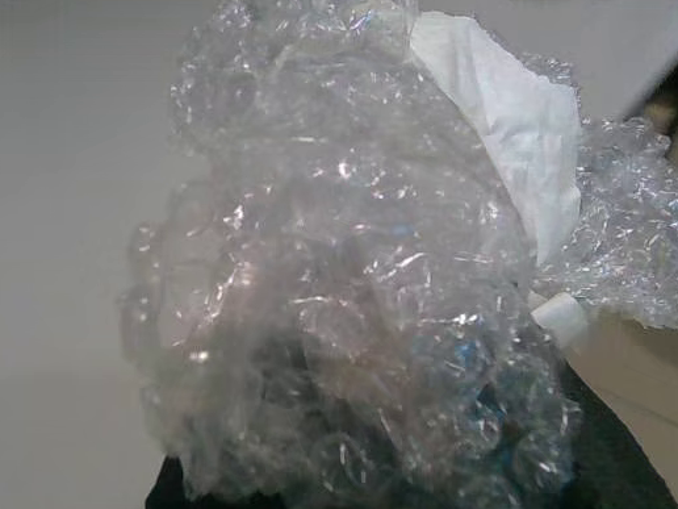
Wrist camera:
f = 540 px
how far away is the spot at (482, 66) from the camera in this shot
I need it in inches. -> 3.5 in.
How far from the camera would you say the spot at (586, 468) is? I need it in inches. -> Looks like 2.4 in.
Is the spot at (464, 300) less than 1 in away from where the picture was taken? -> No
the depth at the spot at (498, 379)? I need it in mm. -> It's 65 mm away.
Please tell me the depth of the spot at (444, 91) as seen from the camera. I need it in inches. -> It's about 3.3 in away.
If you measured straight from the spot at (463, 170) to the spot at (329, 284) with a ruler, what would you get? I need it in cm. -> That's roughly 2.8 cm.
